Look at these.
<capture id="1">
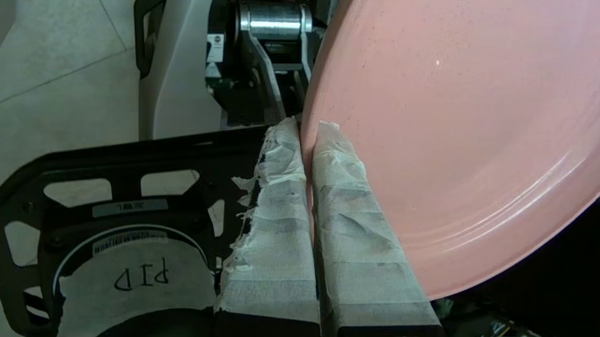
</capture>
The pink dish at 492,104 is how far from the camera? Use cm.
19.8 cm.
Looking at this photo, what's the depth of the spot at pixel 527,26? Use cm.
18.1 cm.
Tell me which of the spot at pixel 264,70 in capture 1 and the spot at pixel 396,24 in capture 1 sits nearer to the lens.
The spot at pixel 396,24 in capture 1.
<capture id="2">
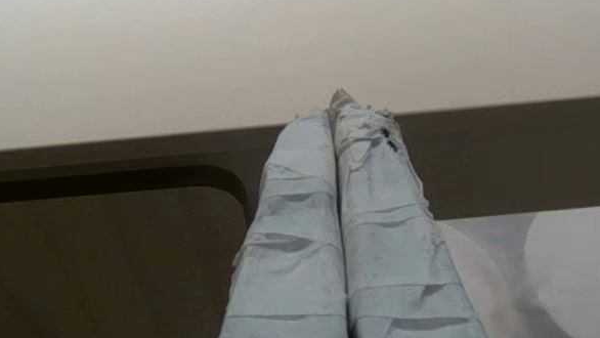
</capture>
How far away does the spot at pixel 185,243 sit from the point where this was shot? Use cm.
36.8 cm.
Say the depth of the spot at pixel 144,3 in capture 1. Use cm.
76.6 cm.
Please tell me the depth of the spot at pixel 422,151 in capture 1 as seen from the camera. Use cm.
19.3 cm.
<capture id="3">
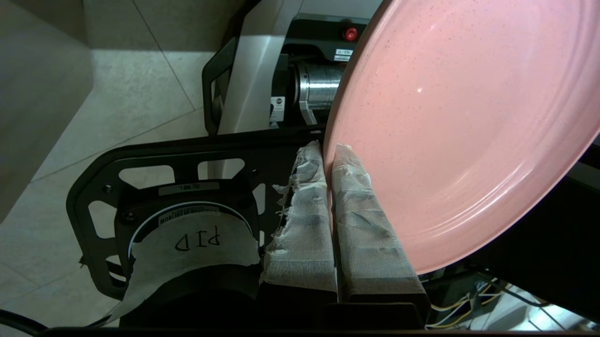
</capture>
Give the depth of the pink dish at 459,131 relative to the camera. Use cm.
19.3 cm.
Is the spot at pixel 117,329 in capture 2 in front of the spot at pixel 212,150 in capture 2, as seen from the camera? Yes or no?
No.
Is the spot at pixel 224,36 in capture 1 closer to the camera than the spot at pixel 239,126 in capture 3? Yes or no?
No.
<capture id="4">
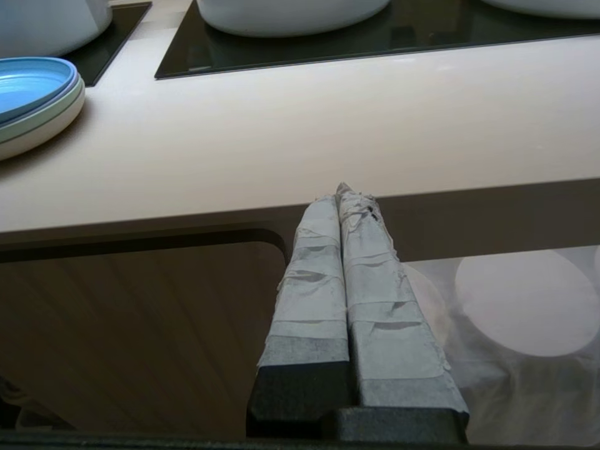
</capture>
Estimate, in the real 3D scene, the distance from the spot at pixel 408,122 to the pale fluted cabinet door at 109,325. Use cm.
37.5 cm.
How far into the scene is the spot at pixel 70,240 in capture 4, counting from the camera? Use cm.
34.5 cm.
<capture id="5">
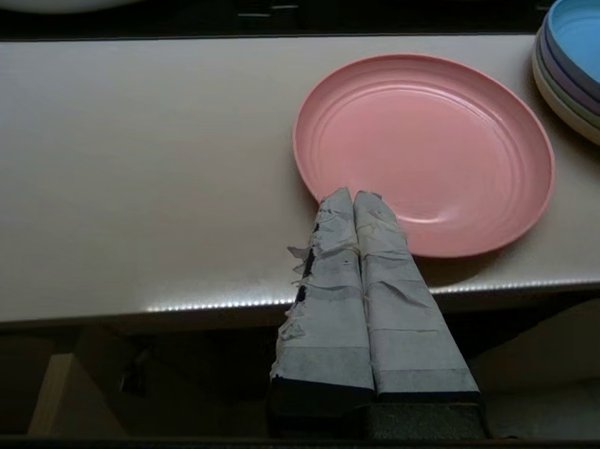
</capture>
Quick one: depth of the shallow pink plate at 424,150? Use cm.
34.0 cm.
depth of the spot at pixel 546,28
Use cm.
34.2 cm.
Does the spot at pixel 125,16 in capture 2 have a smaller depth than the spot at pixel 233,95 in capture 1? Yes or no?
Yes.
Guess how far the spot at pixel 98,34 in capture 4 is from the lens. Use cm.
63.2 cm.
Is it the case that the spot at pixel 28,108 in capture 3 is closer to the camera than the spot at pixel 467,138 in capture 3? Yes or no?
No.
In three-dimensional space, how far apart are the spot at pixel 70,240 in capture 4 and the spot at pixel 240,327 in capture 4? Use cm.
18.8 cm.
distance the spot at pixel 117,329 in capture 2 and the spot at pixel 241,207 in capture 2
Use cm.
15.2 cm.
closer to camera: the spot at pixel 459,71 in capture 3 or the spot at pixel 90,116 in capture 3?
The spot at pixel 459,71 in capture 3.
